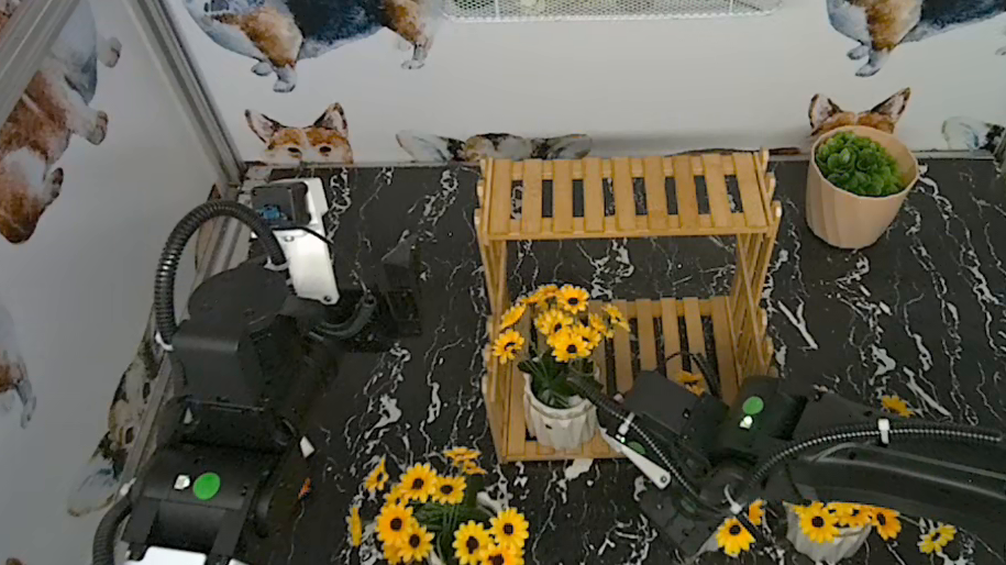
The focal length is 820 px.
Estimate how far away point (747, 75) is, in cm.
117.6
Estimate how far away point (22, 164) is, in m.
0.804
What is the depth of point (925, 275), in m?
1.110
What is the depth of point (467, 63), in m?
1.146
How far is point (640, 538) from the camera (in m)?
0.882
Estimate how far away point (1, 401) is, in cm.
76.5
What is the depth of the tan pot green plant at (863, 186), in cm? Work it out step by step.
Real size ≈ 16.7 cm
Edge pixels: (863, 125), (863, 247)
Size in pixels = 247 - 125 = 122 px
Depth = focal length × real size / size in pixels = 820 × 16.7 / 122 = 112.2 cm
